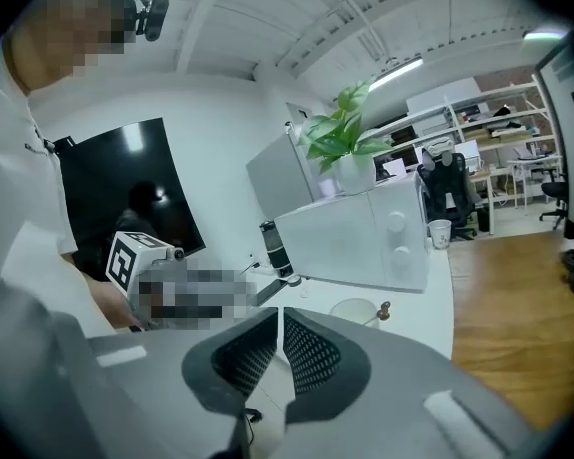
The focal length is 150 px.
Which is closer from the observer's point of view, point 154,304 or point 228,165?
point 154,304

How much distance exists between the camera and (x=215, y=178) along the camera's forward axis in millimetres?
1079

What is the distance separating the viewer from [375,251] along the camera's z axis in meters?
0.328

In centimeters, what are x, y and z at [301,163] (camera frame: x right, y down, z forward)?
(8.9, -40.3, 88.4)

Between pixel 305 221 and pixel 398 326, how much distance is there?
360mm

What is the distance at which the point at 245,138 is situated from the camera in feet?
4.181

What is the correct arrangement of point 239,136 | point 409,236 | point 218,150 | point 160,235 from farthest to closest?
point 239,136 > point 218,150 > point 160,235 > point 409,236

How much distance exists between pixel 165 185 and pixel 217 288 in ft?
2.145

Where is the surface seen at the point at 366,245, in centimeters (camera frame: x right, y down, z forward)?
(19.3, 3.7, 34.2)

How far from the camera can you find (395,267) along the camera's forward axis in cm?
30.2

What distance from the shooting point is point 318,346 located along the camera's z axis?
0.217 ft

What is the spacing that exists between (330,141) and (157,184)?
27.47 inches

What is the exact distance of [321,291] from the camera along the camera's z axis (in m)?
0.453

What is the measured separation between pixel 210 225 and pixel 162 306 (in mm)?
970

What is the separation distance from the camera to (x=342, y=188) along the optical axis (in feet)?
1.146

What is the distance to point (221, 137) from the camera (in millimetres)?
1134

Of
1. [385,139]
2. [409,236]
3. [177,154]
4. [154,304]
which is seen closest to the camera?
[154,304]

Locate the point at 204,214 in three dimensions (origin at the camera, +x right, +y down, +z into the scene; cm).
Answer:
(-59.3, -11.2, 100.4)

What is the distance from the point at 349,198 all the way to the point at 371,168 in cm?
8.2

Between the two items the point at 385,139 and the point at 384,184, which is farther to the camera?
the point at 385,139

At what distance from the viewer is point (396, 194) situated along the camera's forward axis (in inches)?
10.15

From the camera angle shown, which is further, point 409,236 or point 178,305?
point 409,236

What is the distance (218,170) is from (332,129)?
1.125 metres
